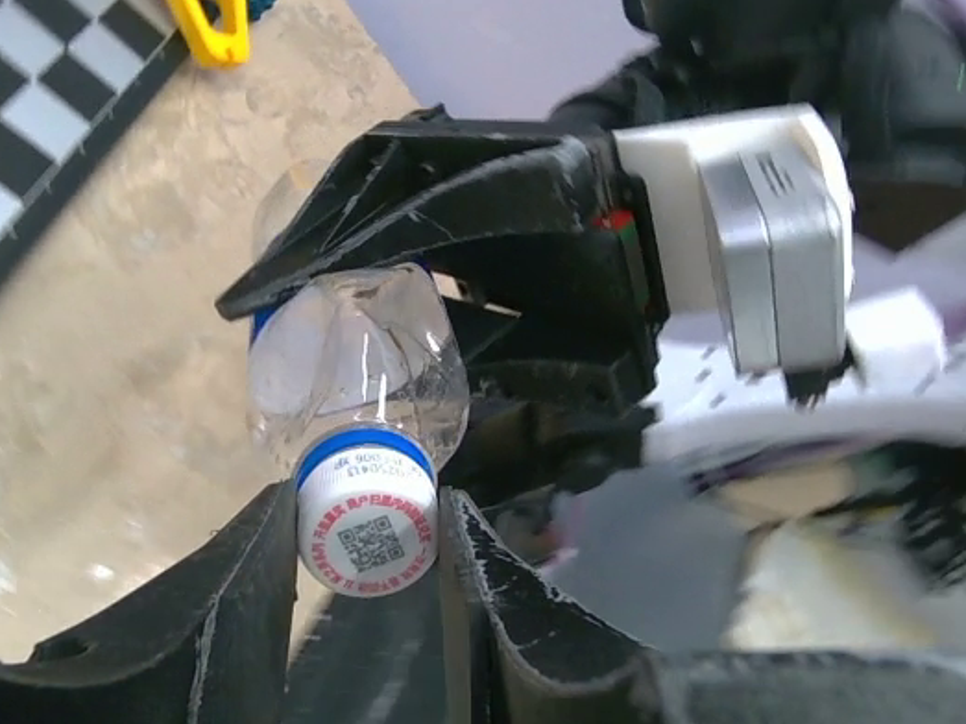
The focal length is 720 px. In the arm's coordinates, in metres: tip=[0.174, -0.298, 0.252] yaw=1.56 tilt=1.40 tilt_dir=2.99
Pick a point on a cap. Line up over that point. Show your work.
Cap: pixel (366, 479)
Going straight down, the gripper lands at: (365, 497)
Offset right in the image: about -0.009 m
Offset up in the image: about -0.002 m
Image right, in the arm's axes = (cos(yaw), sin(yaw)) = (cos(1.56), sin(1.56)) = (0.011, 1.000)
Image up, in the arm's axes = (-sin(yaw), cos(yaw)) = (-1.000, 0.011)
Move = offset right * image right + offset up * image up = -0.009 * (0.011, 1.000) + (-0.002) * (-1.000, 0.011) = (0.002, -0.009) m
New position = tip + move = (0.174, -0.298) + (0.002, -0.009) = (0.176, -0.307) m
Length of the move = sqrt(0.002^2 + (-0.009)^2) = 0.009 m
Lined up already (within 0.02 m)? 0.009 < 0.02, so yes
